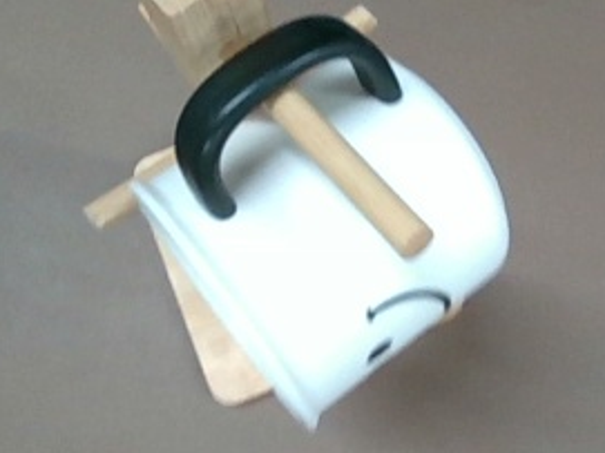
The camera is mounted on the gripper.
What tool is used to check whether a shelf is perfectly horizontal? A spirit level
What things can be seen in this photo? A white mug with a black handle hangs on a wooden stand with pegs, over a plain brownish-grey surface.
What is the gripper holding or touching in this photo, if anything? Nothing that can be seen
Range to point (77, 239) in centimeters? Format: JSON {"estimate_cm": 55.5}
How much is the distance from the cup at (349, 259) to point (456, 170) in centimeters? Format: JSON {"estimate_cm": 4.1}
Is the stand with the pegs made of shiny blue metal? No, the stand and its pegs are made of light-coloured wood.
